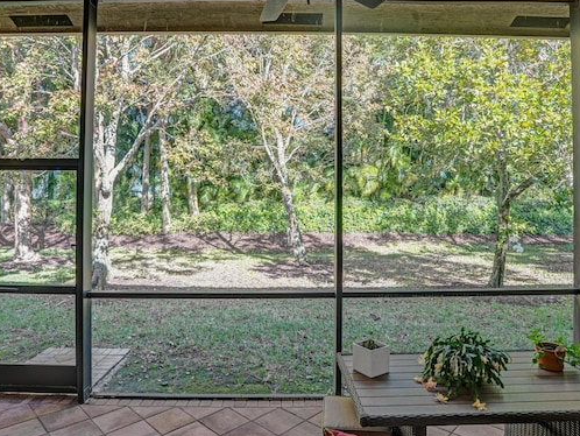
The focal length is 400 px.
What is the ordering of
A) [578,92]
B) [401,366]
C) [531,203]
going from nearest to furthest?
[401,366] < [578,92] < [531,203]

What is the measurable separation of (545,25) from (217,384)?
4.35 metres

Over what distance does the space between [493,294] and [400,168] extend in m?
1.39

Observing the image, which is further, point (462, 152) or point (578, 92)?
point (462, 152)

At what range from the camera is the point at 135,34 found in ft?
12.2

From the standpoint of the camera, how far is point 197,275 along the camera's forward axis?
12.6 ft

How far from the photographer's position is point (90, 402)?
3.22 meters

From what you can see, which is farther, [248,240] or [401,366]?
[248,240]

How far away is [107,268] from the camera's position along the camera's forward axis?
3798 millimetres

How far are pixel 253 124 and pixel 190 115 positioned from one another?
656mm

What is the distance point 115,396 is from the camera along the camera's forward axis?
3304mm

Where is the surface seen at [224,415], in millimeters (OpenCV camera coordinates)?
(-484, 1443, 3003)

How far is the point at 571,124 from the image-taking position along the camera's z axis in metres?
3.67

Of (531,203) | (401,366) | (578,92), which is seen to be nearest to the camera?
(401,366)

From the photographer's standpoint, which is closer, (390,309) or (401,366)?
(401,366)

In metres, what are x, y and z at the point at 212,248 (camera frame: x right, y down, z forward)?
(-0.77, 0.30, 3.95)

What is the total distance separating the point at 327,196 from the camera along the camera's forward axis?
12.8 ft

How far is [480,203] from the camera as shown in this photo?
3.92m

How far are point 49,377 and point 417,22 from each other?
444 cm

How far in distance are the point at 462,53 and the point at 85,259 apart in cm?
399

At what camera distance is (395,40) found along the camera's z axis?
3.78 metres

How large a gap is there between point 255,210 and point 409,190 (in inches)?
60.0

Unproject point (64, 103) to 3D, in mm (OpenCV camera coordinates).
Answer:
(-1944, -991, 3375)
